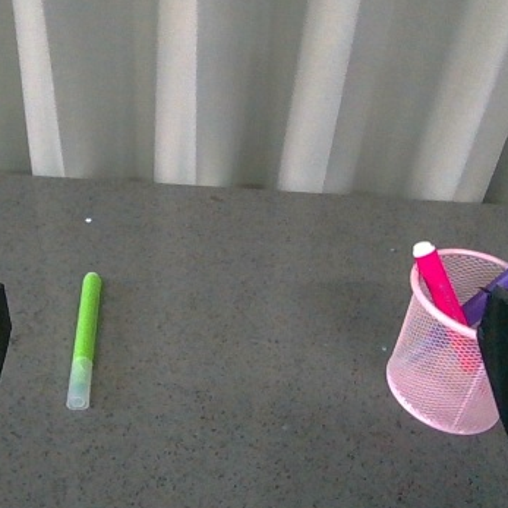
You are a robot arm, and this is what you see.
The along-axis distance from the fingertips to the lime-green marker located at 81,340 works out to 0.25 metres.
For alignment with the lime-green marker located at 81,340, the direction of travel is left.
